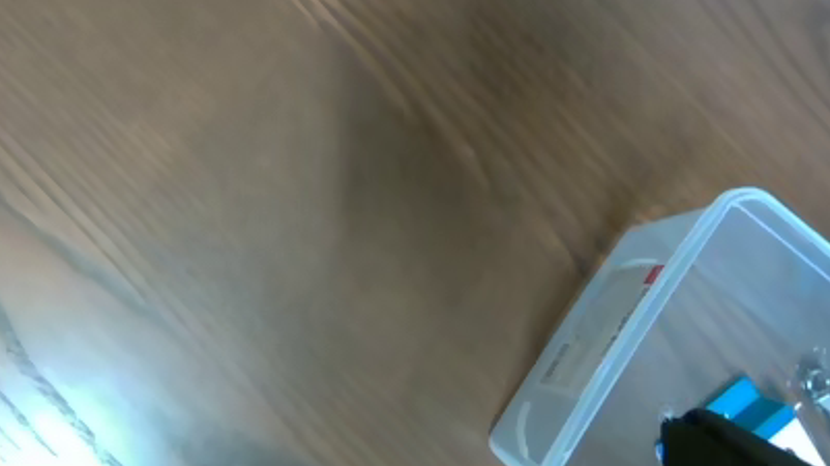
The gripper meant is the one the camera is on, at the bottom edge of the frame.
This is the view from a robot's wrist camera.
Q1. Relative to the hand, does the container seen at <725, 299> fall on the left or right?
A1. Right

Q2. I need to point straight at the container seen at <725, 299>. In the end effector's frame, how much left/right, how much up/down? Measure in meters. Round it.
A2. 0.24 m to the right and 0.16 m down

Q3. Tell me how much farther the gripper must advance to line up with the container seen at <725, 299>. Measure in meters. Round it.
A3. 0.28 m

